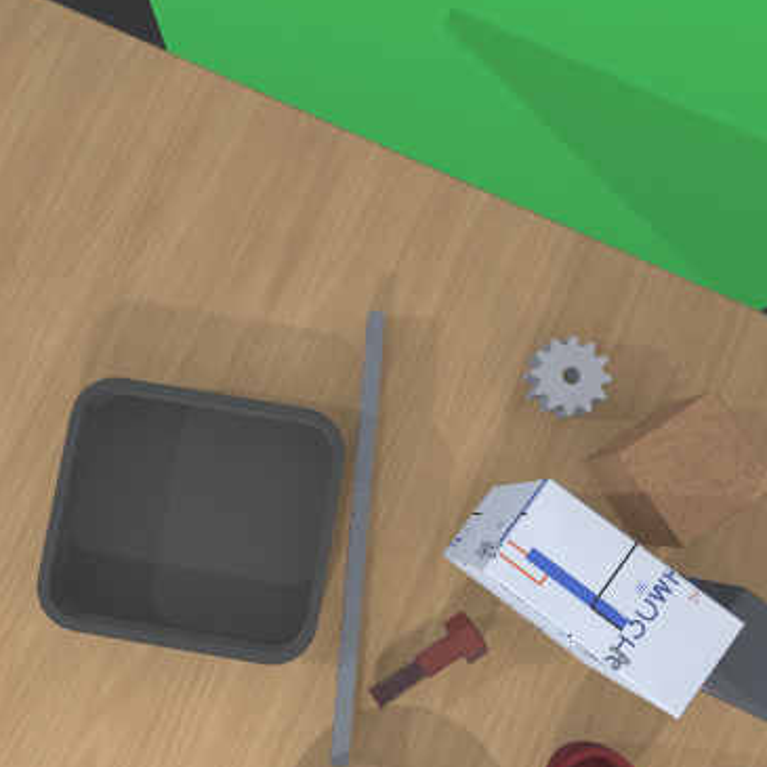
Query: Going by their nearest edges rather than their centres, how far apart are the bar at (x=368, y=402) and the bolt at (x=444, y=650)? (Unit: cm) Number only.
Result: 0.8
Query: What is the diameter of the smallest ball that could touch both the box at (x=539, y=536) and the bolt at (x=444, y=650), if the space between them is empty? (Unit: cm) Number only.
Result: 2.0
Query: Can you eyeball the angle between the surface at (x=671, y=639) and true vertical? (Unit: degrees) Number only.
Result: 90
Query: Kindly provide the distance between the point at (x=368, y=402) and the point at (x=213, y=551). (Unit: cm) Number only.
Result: 13.2
